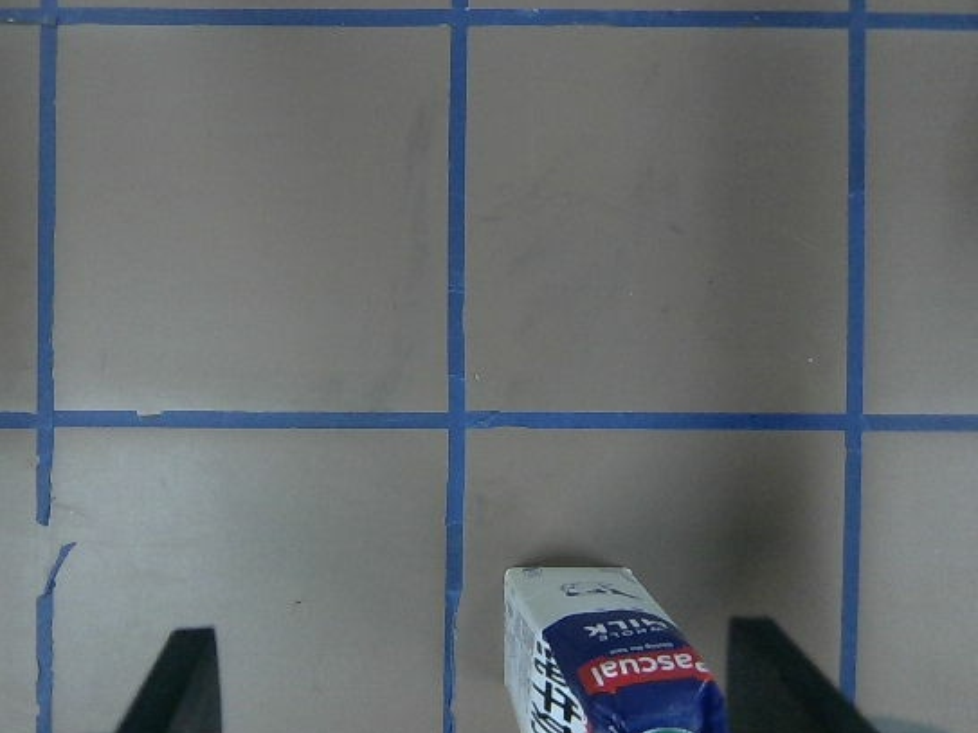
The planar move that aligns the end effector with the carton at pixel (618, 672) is 7 cm to the right and 9 cm down.
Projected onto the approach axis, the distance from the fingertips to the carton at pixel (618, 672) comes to 17 cm.
